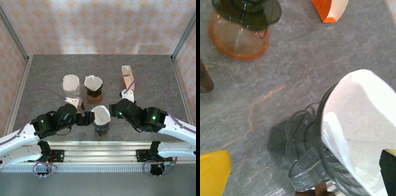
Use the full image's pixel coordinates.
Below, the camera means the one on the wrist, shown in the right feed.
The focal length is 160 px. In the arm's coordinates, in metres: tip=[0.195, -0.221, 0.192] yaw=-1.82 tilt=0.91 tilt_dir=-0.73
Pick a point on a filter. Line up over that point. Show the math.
Filter: at (370, 123)
Where the gripper would land: (245, 154)
Gap right in the image ≈ 0.077 m
Gap up in the image ≈ 0.028 m
Image right, in the arm's axes = (cos(yaw), sin(yaw)) = (cos(-1.82), sin(-1.82)) = (-0.247, -0.969)
Image up, in the arm's axes = (-sin(yaw), cos(yaw)) = (0.969, -0.247)
Move = gap right × image right + gap up × image up = 0.077 × (-0.247, -0.969) + 0.028 × (0.969, -0.247) = (0.008, -0.082) m
New position = tip + move = (0.195, -0.221) + (0.008, -0.082) = (0.203, -0.303) m
Length of the move = √(0.008² + (-0.082)²) = 0.082 m
Lined up before the move (within 0.02 m)? 0.082 ≥ 0.02, so no
